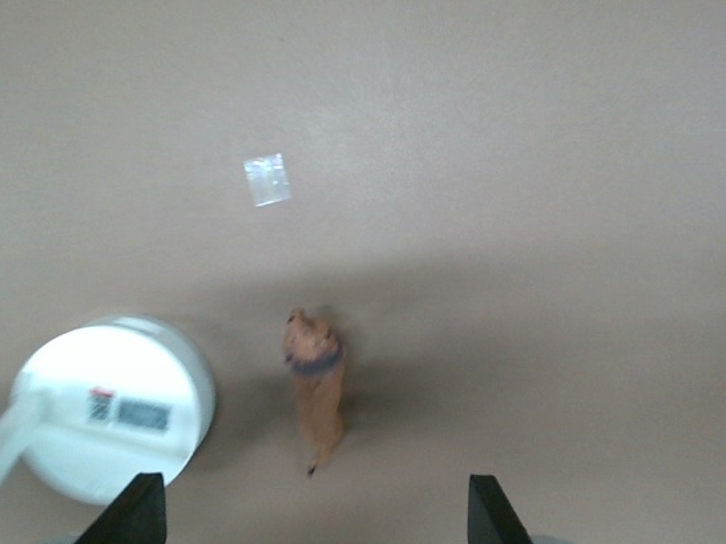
For this image, determine the depth of the spot at pixel (628, 483). Answer in m. Tell me briefly. Its depth is about 0.369 m.
does the spot at pixel (95, 266) exceed 0.6 m in distance from the camera nope
Has the white round stand got more than 0.4 m of space between it and the camera? Don't guess: give None if it isn't shown. nope
